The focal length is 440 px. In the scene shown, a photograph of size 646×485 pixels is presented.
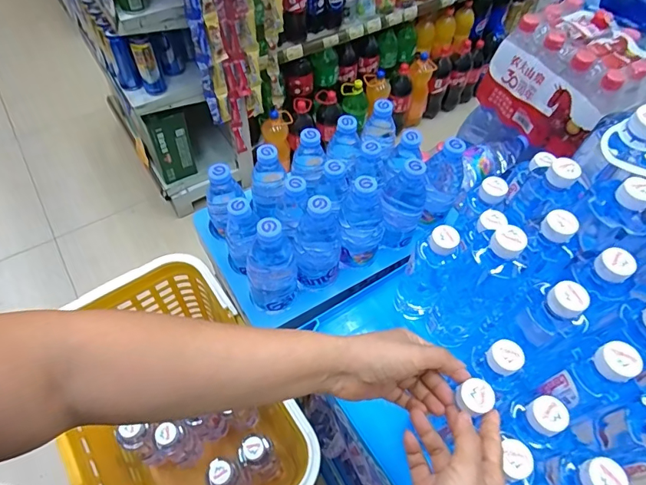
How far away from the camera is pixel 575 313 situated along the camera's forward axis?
404mm

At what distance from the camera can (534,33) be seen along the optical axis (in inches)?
30.79

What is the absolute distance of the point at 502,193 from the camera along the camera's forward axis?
547mm

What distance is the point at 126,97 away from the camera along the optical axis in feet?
4.247

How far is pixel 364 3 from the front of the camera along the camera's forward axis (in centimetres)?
149.9

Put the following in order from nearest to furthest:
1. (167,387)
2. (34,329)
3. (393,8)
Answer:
(34,329)
(167,387)
(393,8)

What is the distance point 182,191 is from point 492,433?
143.2cm

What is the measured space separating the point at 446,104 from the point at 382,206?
1549 millimetres

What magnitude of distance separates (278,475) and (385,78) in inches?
58.21

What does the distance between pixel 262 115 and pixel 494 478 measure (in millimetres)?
1421

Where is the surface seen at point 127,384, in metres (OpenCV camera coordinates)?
(-0.129, 0.094, 0.289)

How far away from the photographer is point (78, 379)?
0.906 ft

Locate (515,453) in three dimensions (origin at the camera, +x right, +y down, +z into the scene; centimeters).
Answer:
(16.6, 18.2, 38.0)

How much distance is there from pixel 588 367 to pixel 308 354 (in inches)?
10.69

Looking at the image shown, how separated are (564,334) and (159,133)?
1294 mm

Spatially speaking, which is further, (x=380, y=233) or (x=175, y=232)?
(x=175, y=232)

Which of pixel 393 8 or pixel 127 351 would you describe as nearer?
pixel 127 351

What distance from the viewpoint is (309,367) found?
0.352 meters

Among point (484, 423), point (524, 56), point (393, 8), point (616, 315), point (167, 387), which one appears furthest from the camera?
point (393, 8)

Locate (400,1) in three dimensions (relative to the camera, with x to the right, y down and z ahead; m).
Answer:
(0.277, -0.859, 1.567)

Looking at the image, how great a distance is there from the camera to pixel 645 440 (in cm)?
37.6

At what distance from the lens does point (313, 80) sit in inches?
64.14

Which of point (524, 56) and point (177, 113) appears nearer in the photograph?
point (524, 56)
